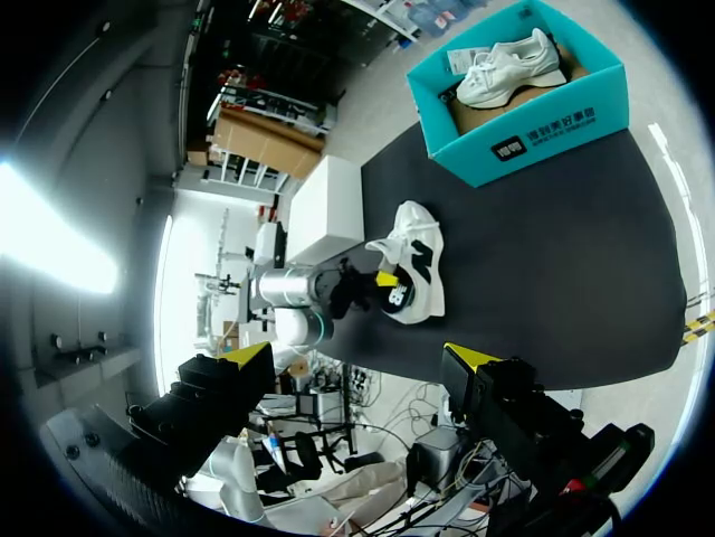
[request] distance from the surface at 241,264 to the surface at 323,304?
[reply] Around 4.18 m.
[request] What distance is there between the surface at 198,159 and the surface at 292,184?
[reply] Around 2.17 m.
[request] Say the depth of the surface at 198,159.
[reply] Around 3.68 m.
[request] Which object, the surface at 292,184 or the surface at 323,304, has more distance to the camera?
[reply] The surface at 292,184.
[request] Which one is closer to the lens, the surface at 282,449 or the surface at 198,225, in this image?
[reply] The surface at 282,449.
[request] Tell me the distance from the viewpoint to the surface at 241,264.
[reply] Around 4.07 m.
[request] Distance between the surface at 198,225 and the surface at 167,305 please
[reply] Around 1.76 m.
